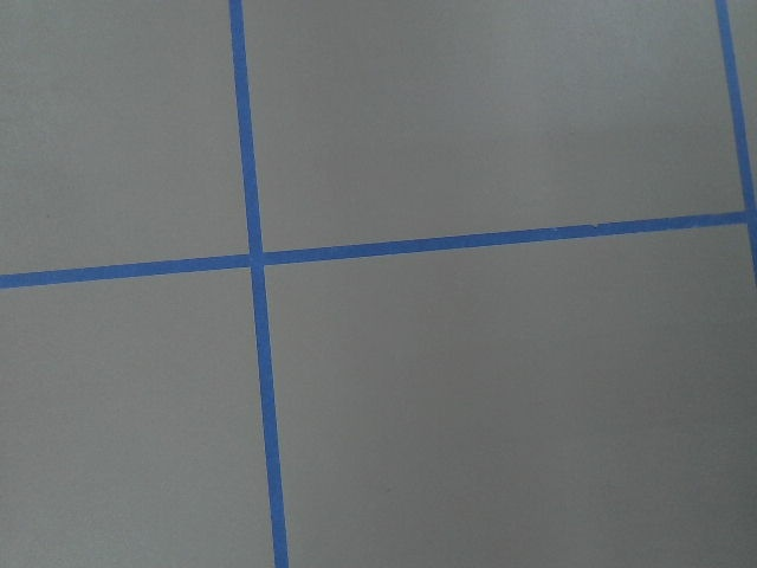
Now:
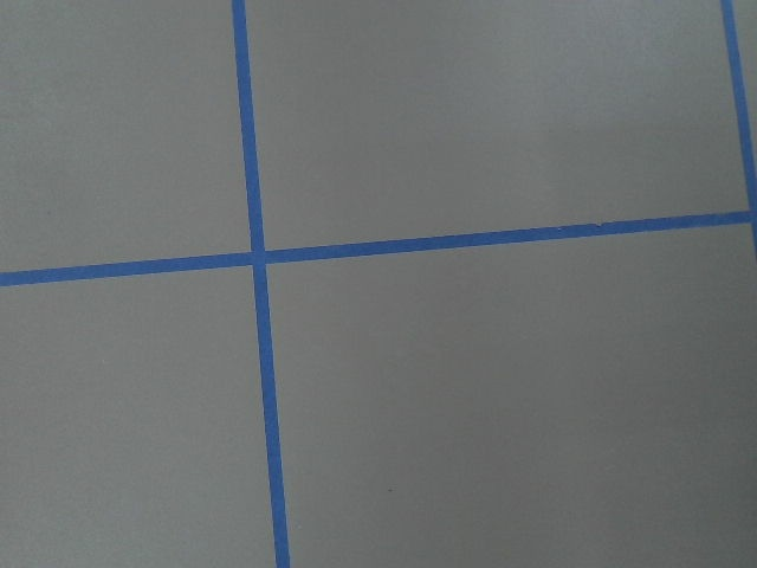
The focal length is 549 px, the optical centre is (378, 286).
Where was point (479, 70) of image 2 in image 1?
[476, 72]
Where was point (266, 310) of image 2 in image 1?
[264, 312]
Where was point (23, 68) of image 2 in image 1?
[21, 71]
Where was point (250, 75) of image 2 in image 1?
[247, 77]
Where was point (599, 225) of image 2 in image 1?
[595, 226]
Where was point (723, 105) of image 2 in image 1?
[718, 106]
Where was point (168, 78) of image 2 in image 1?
[166, 81]
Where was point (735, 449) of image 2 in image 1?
[732, 448]
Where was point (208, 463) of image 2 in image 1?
[207, 464]
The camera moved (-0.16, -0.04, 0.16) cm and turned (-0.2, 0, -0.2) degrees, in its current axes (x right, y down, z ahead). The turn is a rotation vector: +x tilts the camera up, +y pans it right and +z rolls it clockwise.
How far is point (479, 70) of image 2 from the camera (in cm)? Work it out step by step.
Match in image 1: (476, 72)
Lens distortion: small
Corrected for the turn = (476, 72) rotated by (0.2, 0, 0.2) degrees = (477, 70)
Shift in x = 477 - 479 = -2 px, too small to triangulate
Depth by eye ≈ 43.8 cm
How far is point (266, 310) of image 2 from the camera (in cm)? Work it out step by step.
Match in image 1: (264, 312)
Lens distortion: small
Corrected for the turn = (264, 312) rotated by (0.2, 0, 0.2) degrees = (264, 310)
Shift in x = 264 - 266 = -2 px, too small to triangulate
Depth by eye ≈ 41.7 cm
